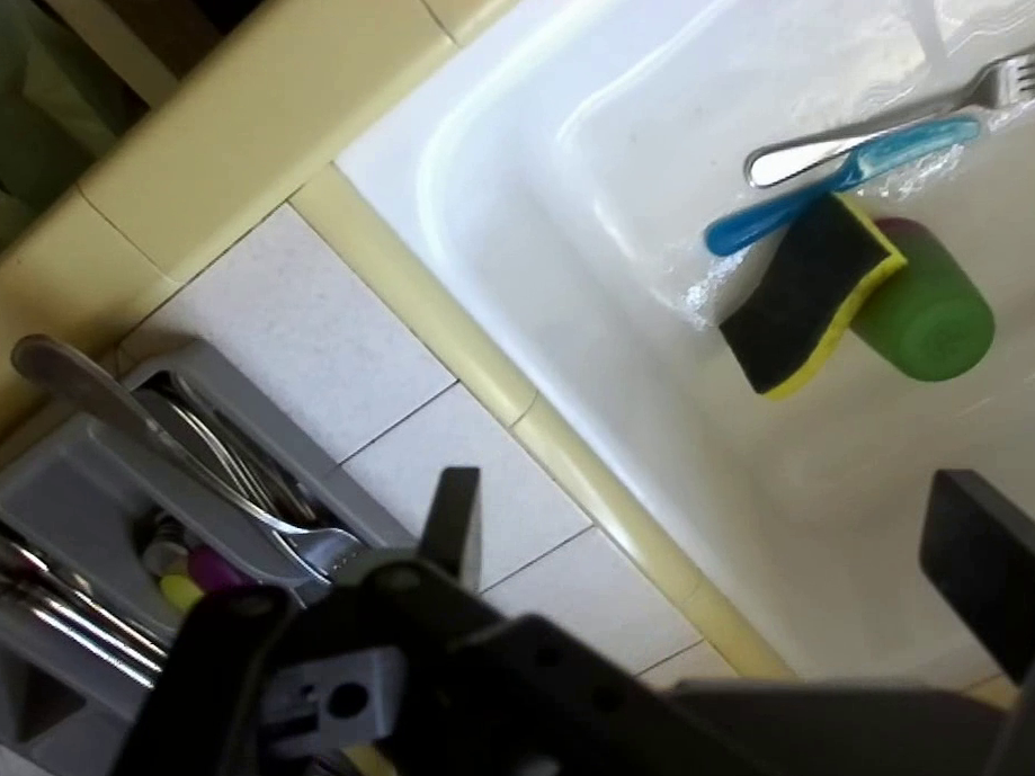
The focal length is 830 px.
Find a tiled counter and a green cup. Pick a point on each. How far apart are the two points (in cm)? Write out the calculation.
Tiled counter: pixel (312, 303), depth ≈ 36.2 cm
Green cup: pixel (931, 310), depth ≈ 45.5 cm
Offset in the image plane ≈ 31.5 cm
Depth offset = 45.5 - 36.2 = 9.3 cm
Straight-line distance = sqrt(offset in the image plane^2 + depth offset^2) = sqrt(31.5^2 + 9.3^2) = 32.8 cm
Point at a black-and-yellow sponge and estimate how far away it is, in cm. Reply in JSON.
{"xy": [813, 294], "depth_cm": 49.9}
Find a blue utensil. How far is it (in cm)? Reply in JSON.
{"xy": [770, 220], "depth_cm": 52.0}
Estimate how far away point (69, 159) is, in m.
0.434
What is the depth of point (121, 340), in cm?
36.9
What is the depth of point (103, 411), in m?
0.332
